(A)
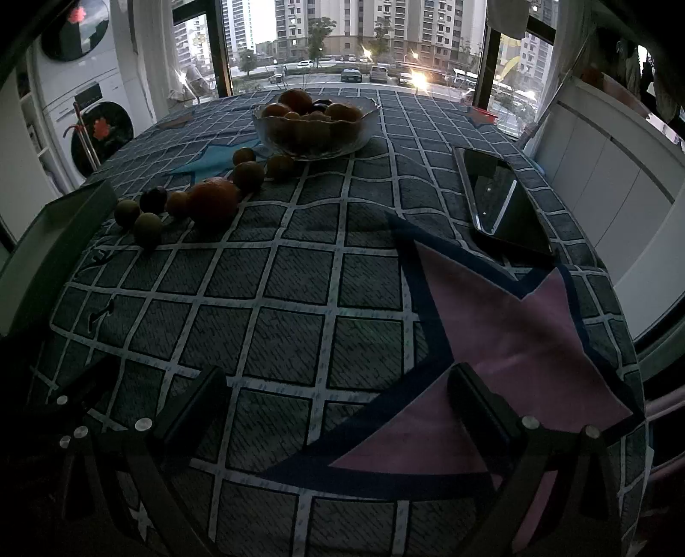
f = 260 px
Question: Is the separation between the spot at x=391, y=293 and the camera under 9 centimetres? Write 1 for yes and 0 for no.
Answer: 0

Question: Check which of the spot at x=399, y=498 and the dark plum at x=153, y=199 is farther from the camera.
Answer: the dark plum at x=153, y=199

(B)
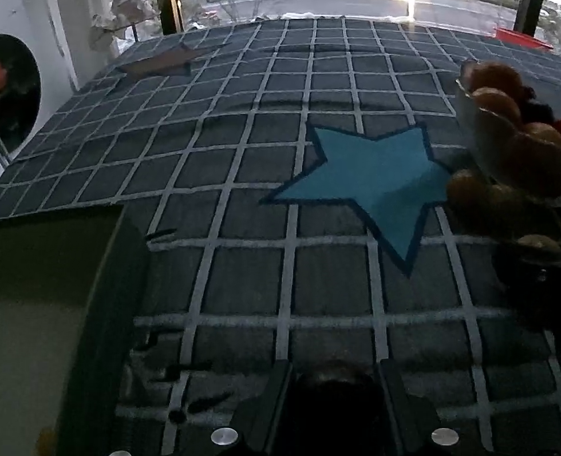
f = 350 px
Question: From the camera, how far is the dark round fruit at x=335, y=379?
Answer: about 10.1 centimetres

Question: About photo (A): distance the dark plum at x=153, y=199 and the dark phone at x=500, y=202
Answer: about 30.3 centimetres

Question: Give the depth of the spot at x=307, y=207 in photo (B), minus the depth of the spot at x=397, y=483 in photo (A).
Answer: 10.0 centimetres

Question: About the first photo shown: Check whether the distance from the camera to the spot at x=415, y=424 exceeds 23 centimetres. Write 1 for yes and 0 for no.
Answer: 0

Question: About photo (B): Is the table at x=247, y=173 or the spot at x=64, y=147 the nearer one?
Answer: the table at x=247, y=173

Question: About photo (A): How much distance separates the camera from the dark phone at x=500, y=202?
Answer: about 18.5 centimetres

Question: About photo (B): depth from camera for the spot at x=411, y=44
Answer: about 37.1 centimetres

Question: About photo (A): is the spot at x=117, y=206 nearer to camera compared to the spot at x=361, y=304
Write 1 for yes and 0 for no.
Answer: 0

